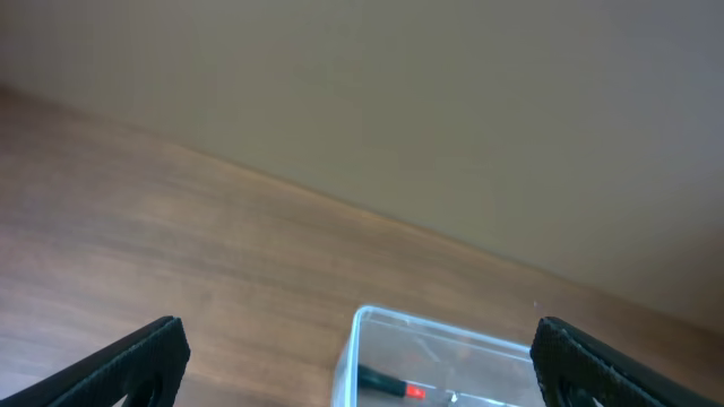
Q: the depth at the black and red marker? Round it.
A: About 41 centimetres.
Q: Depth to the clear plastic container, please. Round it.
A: About 43 centimetres.
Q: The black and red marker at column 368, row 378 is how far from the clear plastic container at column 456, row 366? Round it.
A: About 11 centimetres.
